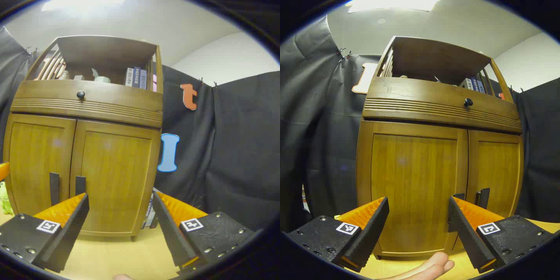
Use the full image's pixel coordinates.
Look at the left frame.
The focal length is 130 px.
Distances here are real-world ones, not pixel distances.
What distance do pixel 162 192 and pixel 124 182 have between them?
0.644m

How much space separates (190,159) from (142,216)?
0.717 metres

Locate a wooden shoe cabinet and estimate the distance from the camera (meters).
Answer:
(82,155), 0.355 meters

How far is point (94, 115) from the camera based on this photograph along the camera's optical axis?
1.221 feet

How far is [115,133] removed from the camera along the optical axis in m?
0.392

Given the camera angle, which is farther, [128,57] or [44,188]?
[128,57]

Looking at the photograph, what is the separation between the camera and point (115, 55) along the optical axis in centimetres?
65.3

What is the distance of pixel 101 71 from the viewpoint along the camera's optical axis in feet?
2.548

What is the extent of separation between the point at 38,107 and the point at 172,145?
902 millimetres

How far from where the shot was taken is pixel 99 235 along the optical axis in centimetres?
35.2

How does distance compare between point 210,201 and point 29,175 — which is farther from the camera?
point 210,201

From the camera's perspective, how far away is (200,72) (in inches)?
55.80

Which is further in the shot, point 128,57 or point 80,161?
point 128,57

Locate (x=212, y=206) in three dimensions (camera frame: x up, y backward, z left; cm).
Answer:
(-67.0, -84.8, -69.9)

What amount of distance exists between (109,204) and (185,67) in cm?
238.9

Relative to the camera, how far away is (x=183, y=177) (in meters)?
0.955

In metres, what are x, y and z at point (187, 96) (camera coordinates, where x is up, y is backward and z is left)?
(0.442, -1.028, -0.450)

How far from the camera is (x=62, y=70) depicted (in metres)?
0.655
